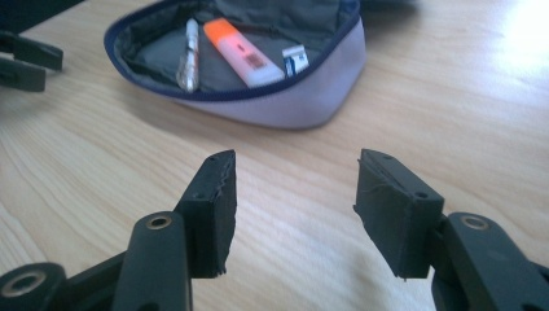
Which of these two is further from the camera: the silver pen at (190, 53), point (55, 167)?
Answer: the silver pen at (190, 53)
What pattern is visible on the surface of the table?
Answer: The table has a light wood-grain pattern.
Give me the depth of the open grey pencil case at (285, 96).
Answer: around 15.9 centimetres
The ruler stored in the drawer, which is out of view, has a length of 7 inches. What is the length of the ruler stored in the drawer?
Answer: The ruler stored in the drawer is 7 inches long.
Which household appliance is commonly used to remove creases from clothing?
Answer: An iron
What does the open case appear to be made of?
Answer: Fabric
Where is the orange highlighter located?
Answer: In the open case
